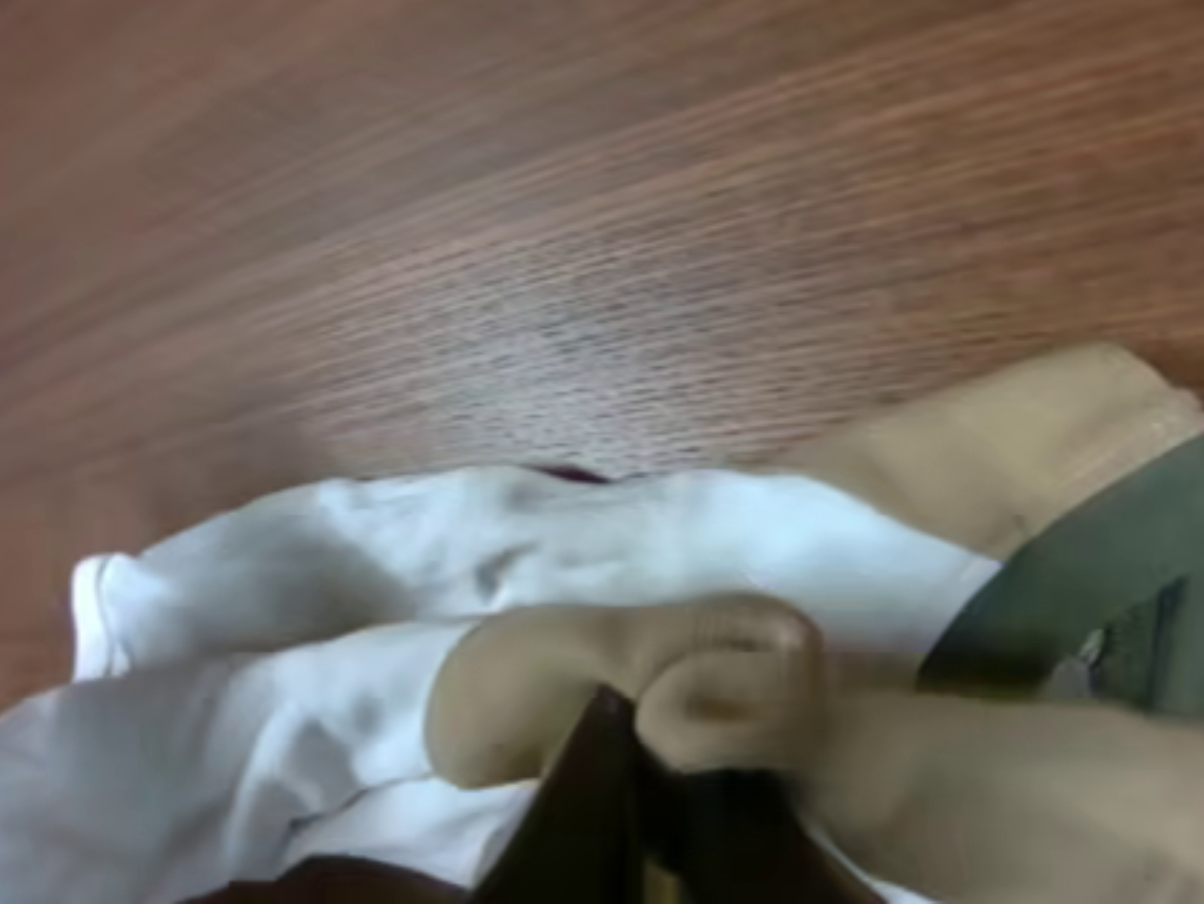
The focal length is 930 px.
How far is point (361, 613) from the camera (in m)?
0.225
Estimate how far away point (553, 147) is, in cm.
21.1
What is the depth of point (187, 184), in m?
0.281
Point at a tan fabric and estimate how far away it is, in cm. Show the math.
Pixel: (988, 456)
Endpoints: (973, 380), (1029, 536)
Apparent size = sqrt((1029 - 973)**2 + (536 - 380)**2) = 166 px
Physical size ~ 2.7 cm
Depth = focal length * physical size / apparent size = 930 * 2.7 / 166 = 15.1 cm
